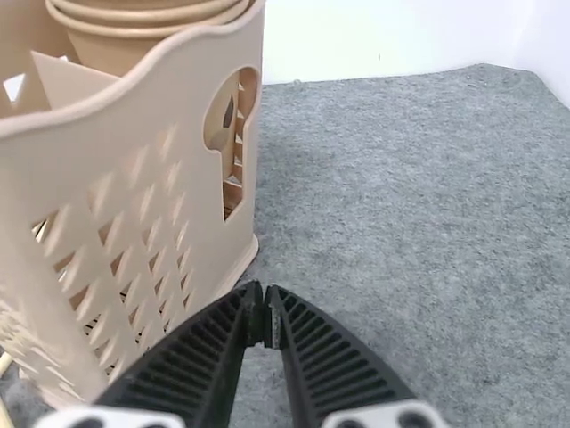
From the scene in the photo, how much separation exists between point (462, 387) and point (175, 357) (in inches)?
6.91

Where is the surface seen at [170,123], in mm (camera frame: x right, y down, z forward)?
(-43, -32, 139)

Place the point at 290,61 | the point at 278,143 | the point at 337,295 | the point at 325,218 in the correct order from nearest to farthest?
the point at 337,295, the point at 325,218, the point at 278,143, the point at 290,61

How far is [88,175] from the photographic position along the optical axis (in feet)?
0.370

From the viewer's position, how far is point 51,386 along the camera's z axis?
178mm

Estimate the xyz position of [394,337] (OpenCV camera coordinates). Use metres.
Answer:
(0.058, 0.070, 0.231)

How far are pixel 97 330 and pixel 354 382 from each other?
3.99 inches

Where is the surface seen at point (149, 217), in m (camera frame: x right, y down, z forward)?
(-0.053, 0.001, 0.148)

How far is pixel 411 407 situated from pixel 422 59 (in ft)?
1.663

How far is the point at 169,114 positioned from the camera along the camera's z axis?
0.449 feet

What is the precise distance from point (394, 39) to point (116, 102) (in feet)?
1.438

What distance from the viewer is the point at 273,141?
37.5 centimetres

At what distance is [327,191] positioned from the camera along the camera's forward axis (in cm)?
32.7

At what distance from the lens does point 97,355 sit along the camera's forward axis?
0.499ft

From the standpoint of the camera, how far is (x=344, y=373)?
0.091m

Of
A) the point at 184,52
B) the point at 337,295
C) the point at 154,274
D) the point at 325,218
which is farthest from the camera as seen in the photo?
the point at 325,218

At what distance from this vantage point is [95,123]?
108mm

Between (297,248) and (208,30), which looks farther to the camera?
(297,248)

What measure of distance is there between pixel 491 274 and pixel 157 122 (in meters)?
0.236

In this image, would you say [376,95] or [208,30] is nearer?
[208,30]

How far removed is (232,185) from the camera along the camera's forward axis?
0.714 feet

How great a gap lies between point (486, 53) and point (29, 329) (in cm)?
57.8

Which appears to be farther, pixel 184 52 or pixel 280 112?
pixel 280 112
